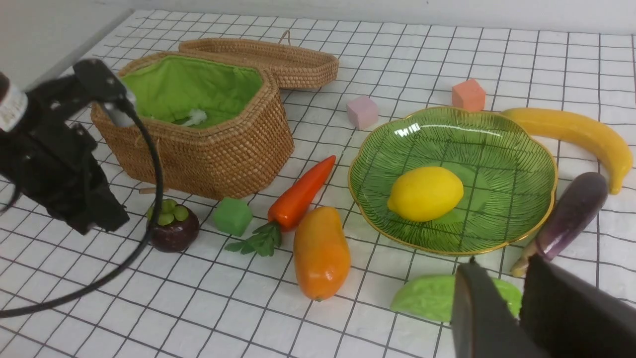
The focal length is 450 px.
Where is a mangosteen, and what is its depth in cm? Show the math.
Pixel: (175, 231)
Opposite edges: (167, 252), (184, 206)
Apparent size = √((184 − 167)² + (252 − 206)²) = 49 px
Real size ≈ 6.2 cm
Distance from the camera = focal length × real size ÷ apparent size = 450 × 6.2 ÷ 49 = 56.9 cm
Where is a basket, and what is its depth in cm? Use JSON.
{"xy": [224, 159], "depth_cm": 58.1}
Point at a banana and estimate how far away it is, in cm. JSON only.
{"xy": [570, 127], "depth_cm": 60.7}
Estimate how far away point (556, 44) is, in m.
0.780
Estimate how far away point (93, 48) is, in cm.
104.5
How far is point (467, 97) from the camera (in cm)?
65.1
